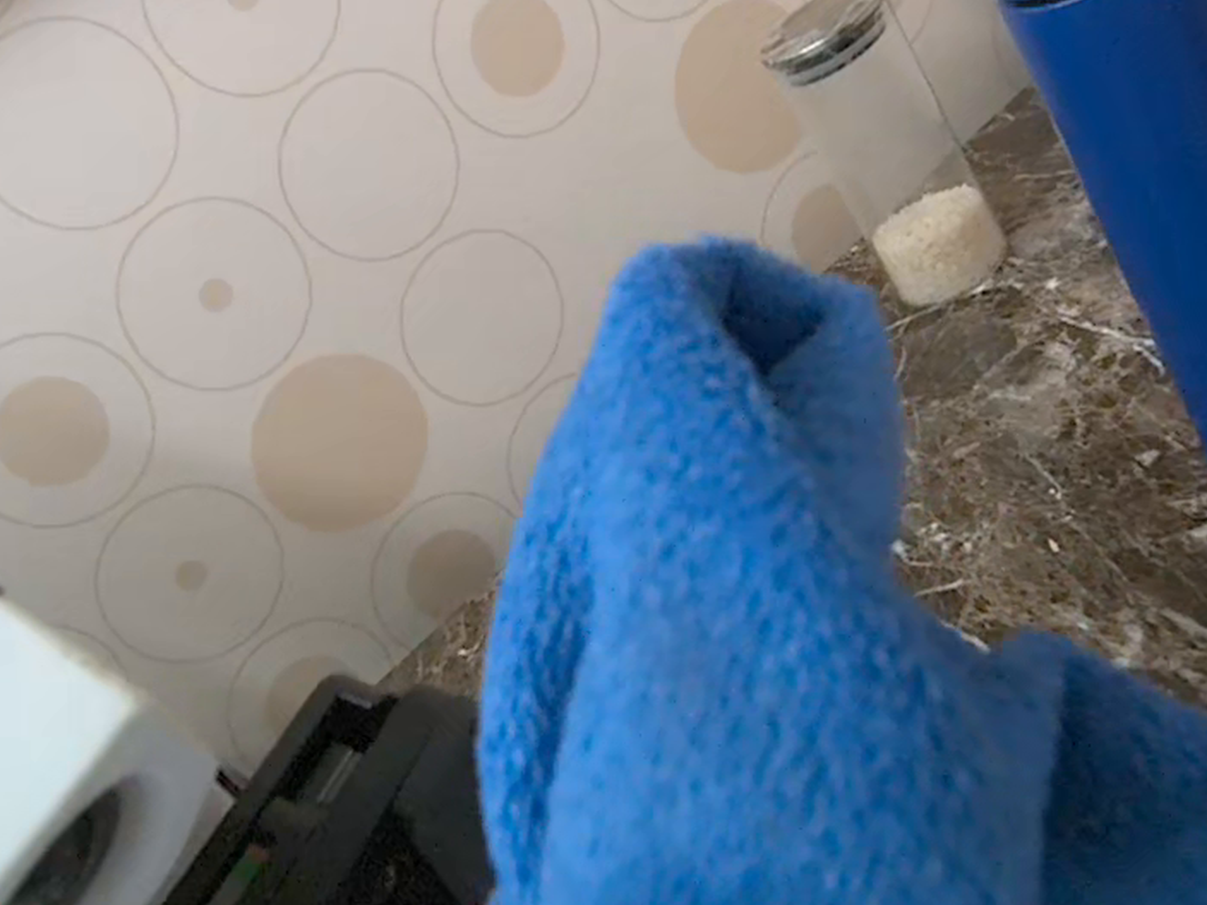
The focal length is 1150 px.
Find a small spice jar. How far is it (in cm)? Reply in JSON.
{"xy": [844, 64], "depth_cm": 55.6}
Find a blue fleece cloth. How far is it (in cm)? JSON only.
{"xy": [890, 835], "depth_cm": 7.0}
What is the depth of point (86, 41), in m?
0.608
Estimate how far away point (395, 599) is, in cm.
73.1
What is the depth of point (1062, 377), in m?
0.513
